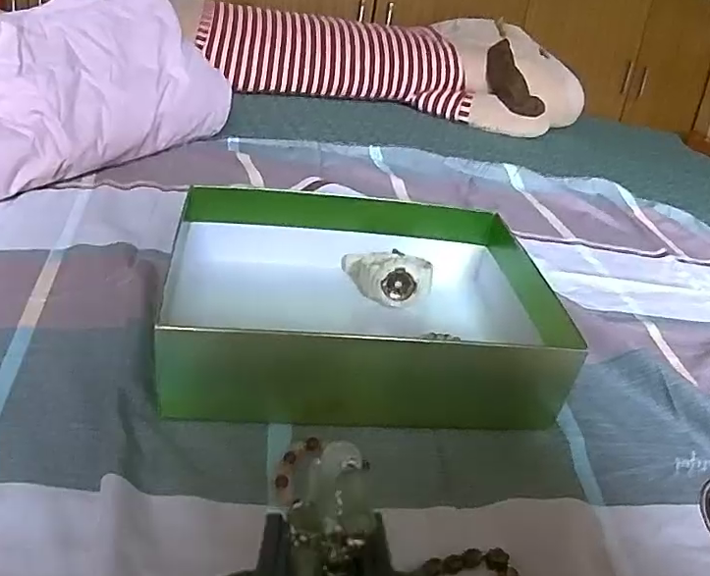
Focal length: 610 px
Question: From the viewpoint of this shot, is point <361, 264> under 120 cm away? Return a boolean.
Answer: true

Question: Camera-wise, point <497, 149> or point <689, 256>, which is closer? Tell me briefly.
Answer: Point <689, 256>.

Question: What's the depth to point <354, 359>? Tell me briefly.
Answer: That's 34.8 cm.

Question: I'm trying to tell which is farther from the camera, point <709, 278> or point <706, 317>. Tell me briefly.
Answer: It would be point <709, 278>.

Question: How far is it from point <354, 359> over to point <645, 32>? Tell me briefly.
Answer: It's about 153.8 cm.

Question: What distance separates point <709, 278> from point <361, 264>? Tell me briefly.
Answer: Roughly 50.1 cm.

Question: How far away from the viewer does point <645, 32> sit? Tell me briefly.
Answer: Around 141.9 cm.

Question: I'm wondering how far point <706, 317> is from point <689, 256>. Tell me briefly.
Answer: Close to 18.1 cm.

